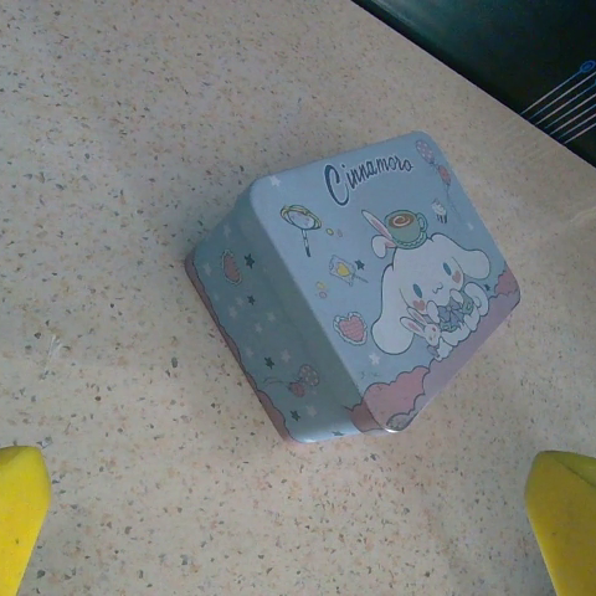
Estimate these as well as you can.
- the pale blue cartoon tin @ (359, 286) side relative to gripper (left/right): right
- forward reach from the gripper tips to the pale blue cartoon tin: 0.14 metres
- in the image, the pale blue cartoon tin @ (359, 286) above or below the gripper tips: above
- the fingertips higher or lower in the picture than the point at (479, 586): higher
